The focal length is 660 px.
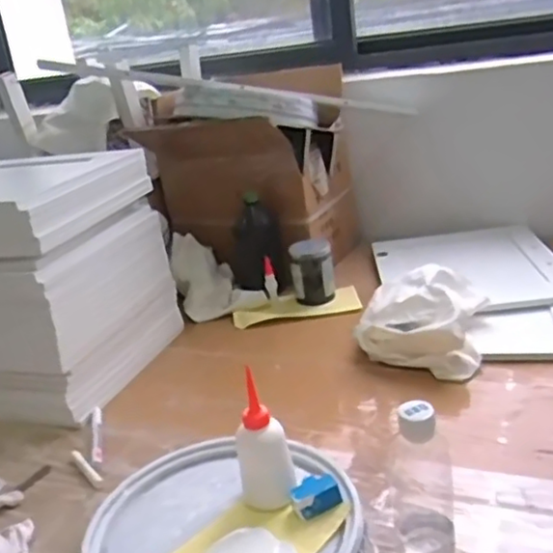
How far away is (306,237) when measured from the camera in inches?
52.15

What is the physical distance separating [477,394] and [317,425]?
0.230 metres

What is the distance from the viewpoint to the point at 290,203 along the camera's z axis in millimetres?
1311

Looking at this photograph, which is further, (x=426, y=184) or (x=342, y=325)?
(x=426, y=184)

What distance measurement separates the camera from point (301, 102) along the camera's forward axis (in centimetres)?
128.2

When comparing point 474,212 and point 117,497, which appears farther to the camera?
point 474,212

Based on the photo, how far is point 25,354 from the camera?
3.173 ft

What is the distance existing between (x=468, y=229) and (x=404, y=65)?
1.316 ft

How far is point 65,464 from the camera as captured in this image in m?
0.900

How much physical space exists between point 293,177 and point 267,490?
0.690 meters

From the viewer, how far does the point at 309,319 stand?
1.224m

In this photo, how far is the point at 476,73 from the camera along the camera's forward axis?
1.361m

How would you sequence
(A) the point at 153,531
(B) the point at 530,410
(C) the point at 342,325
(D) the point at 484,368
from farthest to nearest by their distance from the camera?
1. (C) the point at 342,325
2. (D) the point at 484,368
3. (B) the point at 530,410
4. (A) the point at 153,531

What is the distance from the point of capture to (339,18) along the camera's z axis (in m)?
1.514

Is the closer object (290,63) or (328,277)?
(328,277)

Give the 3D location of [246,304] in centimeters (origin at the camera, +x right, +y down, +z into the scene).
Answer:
(-5.8, 5.4, 127.4)

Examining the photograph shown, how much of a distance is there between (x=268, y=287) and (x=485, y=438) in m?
0.555

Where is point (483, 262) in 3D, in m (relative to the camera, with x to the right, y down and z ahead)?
(0.407, -0.027, 1.313)

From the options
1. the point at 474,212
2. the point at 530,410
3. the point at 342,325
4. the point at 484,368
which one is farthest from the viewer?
the point at 474,212

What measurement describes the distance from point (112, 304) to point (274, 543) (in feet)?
1.676

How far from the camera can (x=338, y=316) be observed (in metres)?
1.214

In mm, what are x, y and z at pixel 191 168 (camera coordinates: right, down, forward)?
(-182, -231, 1420)

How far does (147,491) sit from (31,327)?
0.308 metres
